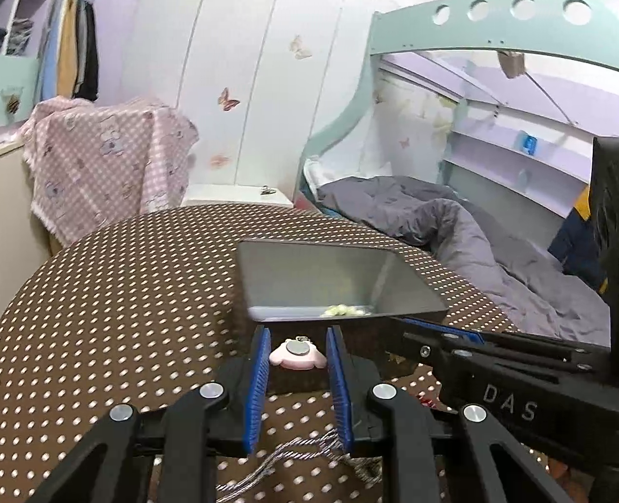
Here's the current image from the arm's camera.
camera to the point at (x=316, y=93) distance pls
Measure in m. 1.58 meters
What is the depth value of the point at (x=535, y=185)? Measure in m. 1.39 meters
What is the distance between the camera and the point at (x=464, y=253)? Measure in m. 0.90 meters
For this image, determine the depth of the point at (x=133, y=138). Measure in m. 0.76 meters
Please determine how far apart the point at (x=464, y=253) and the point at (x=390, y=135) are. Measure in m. 1.23 meters
